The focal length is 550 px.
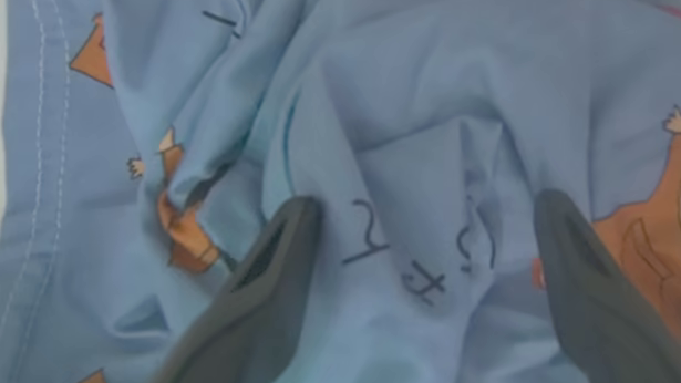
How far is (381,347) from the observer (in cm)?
9.6

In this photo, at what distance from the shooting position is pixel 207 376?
2.98 inches

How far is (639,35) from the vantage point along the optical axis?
0.096 meters

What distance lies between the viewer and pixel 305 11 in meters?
0.134

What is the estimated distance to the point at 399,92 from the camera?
0.103 m

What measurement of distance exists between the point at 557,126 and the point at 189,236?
8.5 centimetres

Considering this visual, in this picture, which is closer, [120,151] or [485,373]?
[485,373]

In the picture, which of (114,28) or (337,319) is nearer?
(337,319)

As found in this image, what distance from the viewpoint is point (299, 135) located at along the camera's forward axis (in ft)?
0.344

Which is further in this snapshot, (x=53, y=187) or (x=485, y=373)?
(x=53, y=187)

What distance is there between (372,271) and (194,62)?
0.240ft

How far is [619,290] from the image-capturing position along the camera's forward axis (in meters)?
0.073

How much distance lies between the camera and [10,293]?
0.165 m

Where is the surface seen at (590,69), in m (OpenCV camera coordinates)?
(0.048, -0.023, 0.097)

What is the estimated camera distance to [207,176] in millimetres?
132

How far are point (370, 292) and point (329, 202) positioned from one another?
17 millimetres

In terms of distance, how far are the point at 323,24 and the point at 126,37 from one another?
0.049 metres

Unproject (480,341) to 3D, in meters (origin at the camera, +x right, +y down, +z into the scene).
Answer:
(0.028, 0.030, 0.110)

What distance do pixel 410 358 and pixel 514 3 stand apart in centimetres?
6.8

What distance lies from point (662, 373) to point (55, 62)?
0.154m

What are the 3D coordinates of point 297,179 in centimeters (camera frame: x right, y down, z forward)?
(-0.8, -0.2, 10.5)
